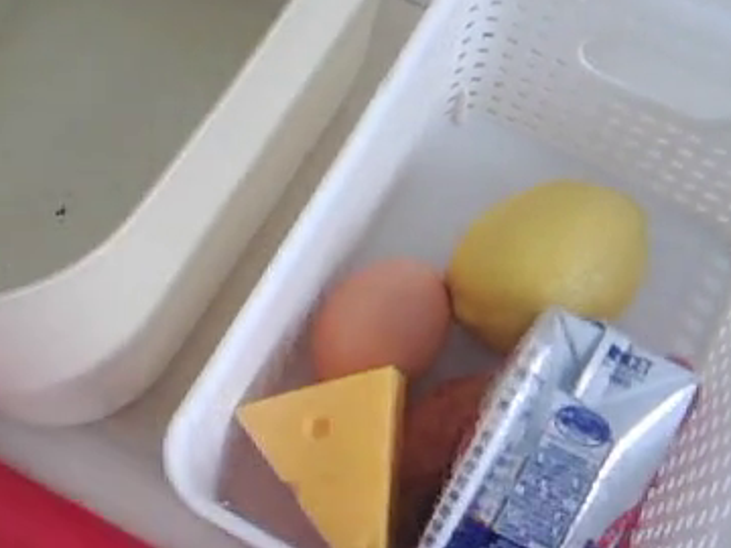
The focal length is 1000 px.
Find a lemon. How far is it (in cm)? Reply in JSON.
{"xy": [549, 260], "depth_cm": 31.5}
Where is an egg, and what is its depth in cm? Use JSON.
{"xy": [380, 315], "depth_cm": 32.8}
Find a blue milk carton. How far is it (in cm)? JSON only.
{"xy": [549, 477], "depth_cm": 27.6}
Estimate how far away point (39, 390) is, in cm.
29.5
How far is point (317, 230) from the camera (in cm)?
29.1
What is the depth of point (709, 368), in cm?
34.8
